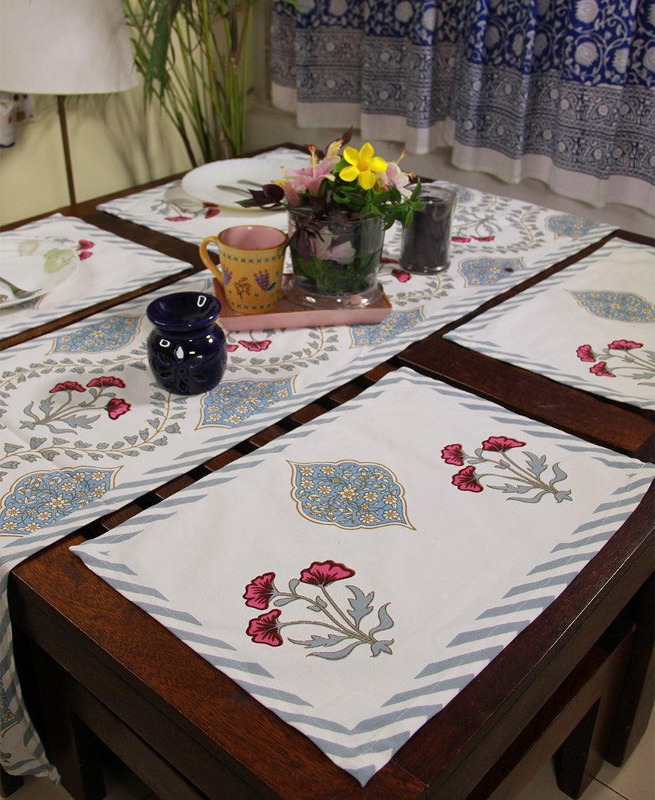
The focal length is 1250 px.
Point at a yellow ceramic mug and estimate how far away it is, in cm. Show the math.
Location: (248, 265)
Endpoints: (240, 225), (257, 313)
Apparent size = √((257 - 240)² + (313 - 225)²) = 90 px
Real size ≈ 9.5 cm
Distance from the camera = focal length · real size / apparent size = 1250 · 9.5 / 90 = 131.9 cm
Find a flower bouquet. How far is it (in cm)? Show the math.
Location: (340, 220)
Endpoints: (322, 306), (350, 130)
Apparent size = √((350 - 322)² + (306 - 130)²) = 178 px
Real size ≈ 18.4 cm
Distance from the camera = focal length · real size / apparent size = 1250 · 18.4 / 178 = 129.2 cm
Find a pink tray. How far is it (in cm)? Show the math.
Location: (297, 313)
Endpoints: (220, 313), (390, 310)
Apparent size = √((390 - 220)² + (313 - 310)²) = 170 px
Real size ≈ 18.0 cm
Distance from the camera = focal length · real size / apparent size = 1250 · 18.0 / 170 = 132.4 cm
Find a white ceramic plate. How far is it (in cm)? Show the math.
Location: (234, 174)
Endpoints: (185, 190), (308, 158)
Apparent size = √((308 - 185)² + (190 - 158)²) = 127 px
Real size ≈ 17.2 cm
Distance from the camera = focal length · real size / apparent size = 1250 · 17.2 / 127 = 169.3 cm
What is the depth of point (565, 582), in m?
1.02
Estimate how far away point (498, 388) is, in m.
1.23
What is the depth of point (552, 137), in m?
1.96
